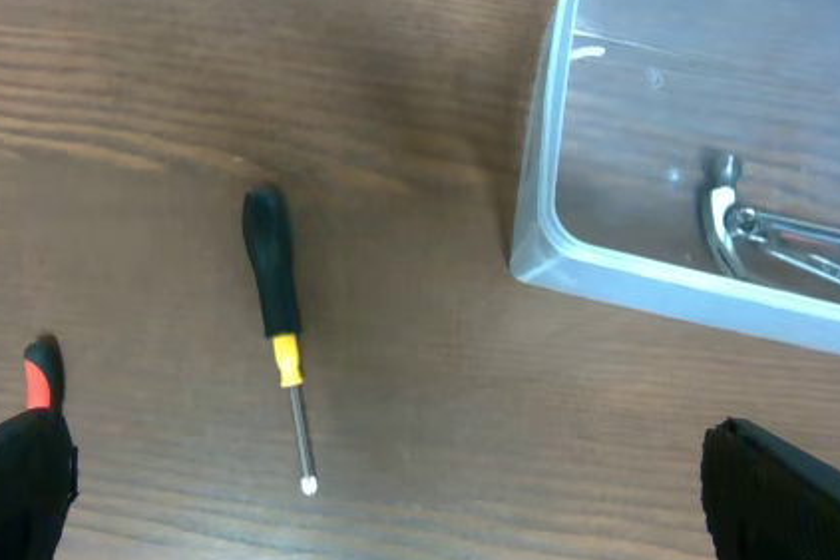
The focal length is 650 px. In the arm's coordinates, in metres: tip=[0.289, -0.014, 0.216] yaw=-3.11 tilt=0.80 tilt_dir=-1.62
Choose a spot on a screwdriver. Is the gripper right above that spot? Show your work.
Screwdriver: pixel (275, 331)
Spot straight below the gripper: (346, 452)
Offset right in the image ≈ -0.036 m
Offset up in the image ≈ 0.055 m
Image right, in the arm's axes = (cos(yaw), sin(yaw)) = (cos(-3.11), sin(-3.11)) = (-1.000, -0.032)
Image up, in the arm's axes = (-sin(yaw), cos(yaw)) = (0.032, -1.000)
Move = offset right · image right + offset up · image up = -0.036 · (-1.000, -0.032) + 0.055 · (0.032, -1.000) = (0.038, -0.054) m
Target = tip + move = (0.289, -0.014) + (0.038, -0.054) = (0.327, -0.068) m
Length of the move = √(0.038² + (-0.054)²) = 0.066 m
Lined up (within 0.02 m)? 0.066 ≥ 0.02, so no
